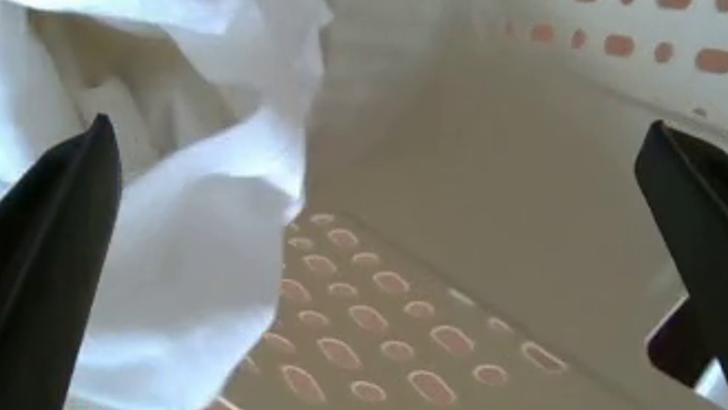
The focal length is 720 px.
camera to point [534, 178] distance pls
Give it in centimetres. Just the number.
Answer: 46.6
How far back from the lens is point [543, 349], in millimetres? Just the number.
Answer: 368
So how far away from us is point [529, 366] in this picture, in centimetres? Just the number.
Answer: 35.4
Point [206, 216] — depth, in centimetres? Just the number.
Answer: 20.6
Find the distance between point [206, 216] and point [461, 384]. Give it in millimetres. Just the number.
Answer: 178
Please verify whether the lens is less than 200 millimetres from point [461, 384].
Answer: no
